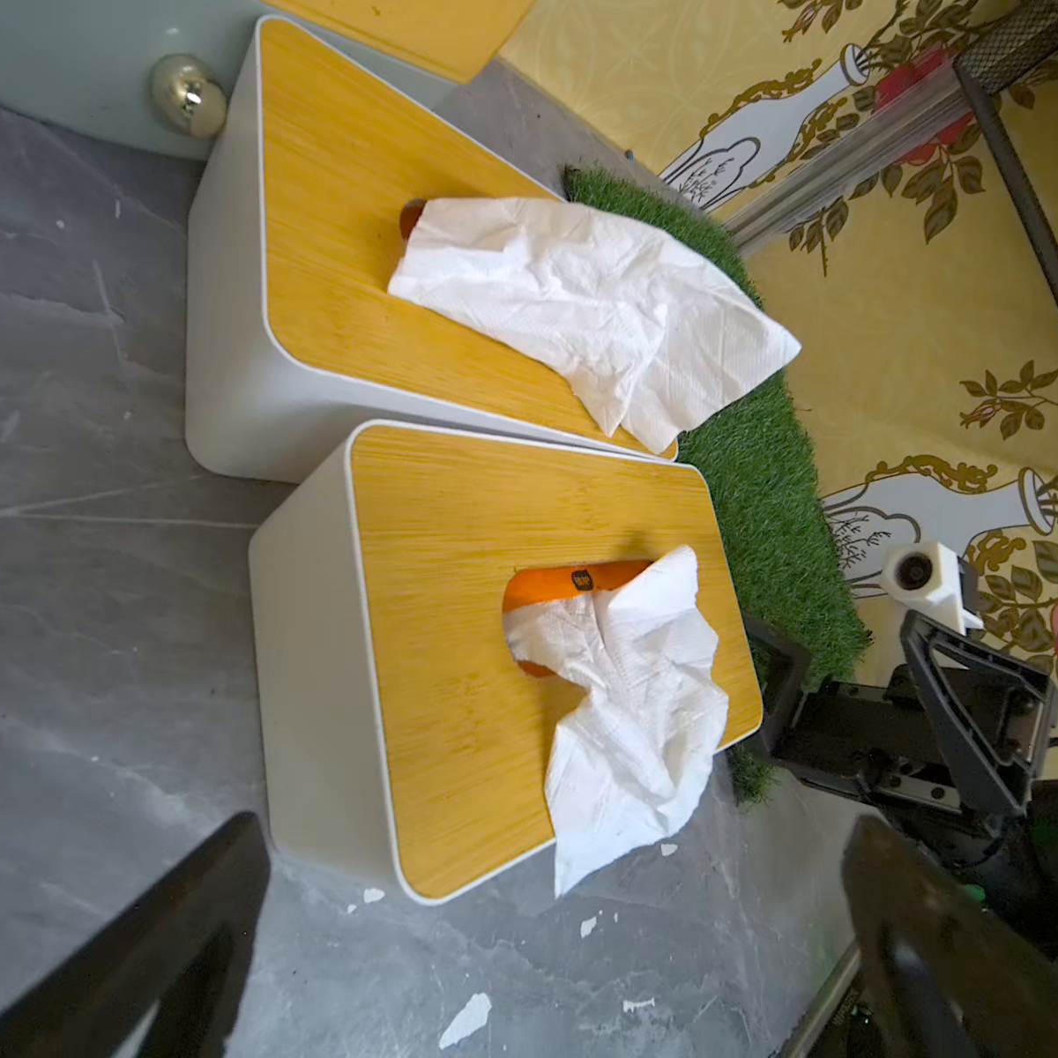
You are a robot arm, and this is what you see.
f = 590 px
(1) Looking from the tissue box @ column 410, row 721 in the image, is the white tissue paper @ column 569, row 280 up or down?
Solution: Up
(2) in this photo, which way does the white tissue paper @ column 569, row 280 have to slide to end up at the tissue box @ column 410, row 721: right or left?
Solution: Left
